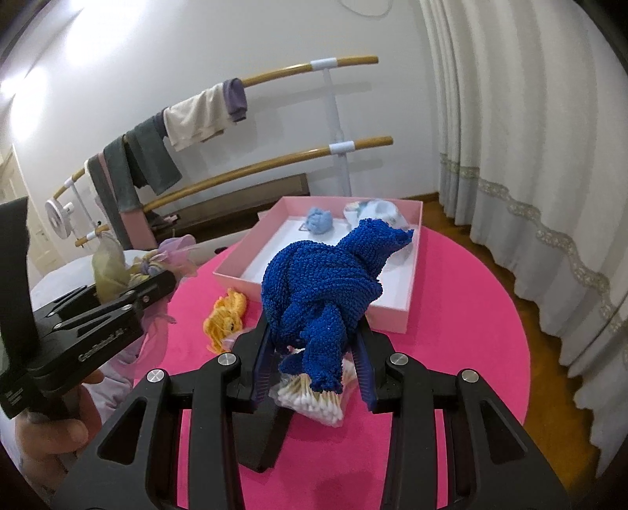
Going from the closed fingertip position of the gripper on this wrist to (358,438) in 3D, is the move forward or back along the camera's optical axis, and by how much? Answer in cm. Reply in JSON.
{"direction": "forward", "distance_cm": 4.9}

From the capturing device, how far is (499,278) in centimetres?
106.1

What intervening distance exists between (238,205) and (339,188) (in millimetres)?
716

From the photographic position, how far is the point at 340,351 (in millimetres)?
90

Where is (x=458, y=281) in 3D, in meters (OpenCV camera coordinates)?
(0.207, 0.040, 0.296)

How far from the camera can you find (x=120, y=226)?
123.8 cm

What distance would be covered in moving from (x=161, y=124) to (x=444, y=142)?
1.70 metres

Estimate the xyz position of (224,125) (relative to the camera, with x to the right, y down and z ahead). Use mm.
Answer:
(-437, -643, 1042)

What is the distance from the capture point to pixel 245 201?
1410 mm

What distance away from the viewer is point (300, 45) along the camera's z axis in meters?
1.03

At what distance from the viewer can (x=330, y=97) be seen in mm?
1064

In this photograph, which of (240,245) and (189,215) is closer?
(240,245)

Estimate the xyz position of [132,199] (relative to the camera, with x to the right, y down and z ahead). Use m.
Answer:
(-1.067, -0.323, 1.134)

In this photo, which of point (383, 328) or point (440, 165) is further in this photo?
point (440, 165)

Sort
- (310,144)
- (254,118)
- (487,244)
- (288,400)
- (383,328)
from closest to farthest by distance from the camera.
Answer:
(288,400) → (383,328) → (487,244) → (254,118) → (310,144)

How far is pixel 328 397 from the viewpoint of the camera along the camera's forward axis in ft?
0.64

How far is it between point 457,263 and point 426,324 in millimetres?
127

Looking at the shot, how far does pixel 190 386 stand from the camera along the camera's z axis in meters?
0.07

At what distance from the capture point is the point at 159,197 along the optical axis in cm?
133.0

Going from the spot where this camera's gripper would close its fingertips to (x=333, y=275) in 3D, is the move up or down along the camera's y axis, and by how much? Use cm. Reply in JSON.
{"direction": "up", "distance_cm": 2.8}

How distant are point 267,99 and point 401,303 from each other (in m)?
1.43

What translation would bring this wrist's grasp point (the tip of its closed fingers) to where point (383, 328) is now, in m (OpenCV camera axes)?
(0.084, 0.052, 0.139)

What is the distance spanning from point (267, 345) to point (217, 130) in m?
1.25

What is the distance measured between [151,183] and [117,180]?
10.11 inches

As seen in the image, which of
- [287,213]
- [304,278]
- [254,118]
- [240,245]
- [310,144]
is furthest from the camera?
[310,144]

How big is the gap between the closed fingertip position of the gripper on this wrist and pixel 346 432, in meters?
0.15

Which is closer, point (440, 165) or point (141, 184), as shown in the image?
point (141, 184)
